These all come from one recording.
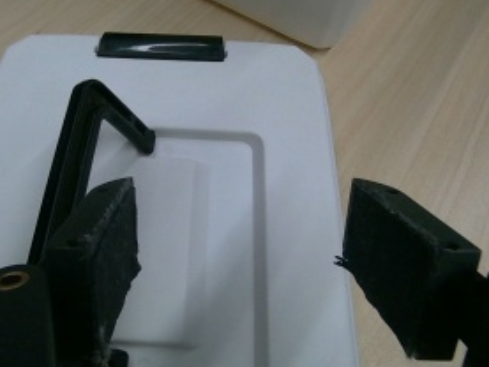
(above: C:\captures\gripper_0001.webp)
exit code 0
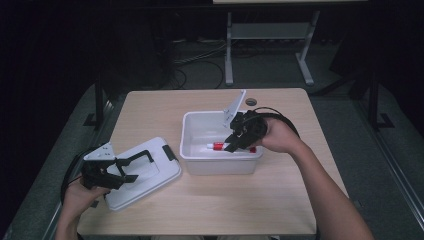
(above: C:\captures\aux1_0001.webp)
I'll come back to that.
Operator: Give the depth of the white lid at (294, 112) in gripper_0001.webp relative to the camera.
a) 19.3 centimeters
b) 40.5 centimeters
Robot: a
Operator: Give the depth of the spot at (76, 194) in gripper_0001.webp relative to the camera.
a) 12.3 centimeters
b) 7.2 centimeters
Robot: a
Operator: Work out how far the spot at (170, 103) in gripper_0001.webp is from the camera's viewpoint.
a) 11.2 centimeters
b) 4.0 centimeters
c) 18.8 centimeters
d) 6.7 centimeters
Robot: c
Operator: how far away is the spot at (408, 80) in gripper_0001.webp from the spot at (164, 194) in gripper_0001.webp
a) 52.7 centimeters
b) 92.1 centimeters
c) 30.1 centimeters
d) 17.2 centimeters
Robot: d
